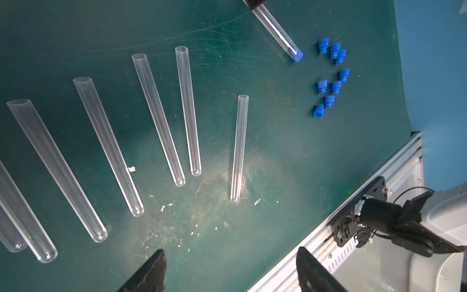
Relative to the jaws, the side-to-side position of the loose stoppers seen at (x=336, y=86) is 20 cm to the right.
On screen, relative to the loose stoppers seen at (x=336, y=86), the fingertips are lower.
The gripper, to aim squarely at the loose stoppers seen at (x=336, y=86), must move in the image up.
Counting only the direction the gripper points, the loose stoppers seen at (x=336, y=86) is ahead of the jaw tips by 27 cm.
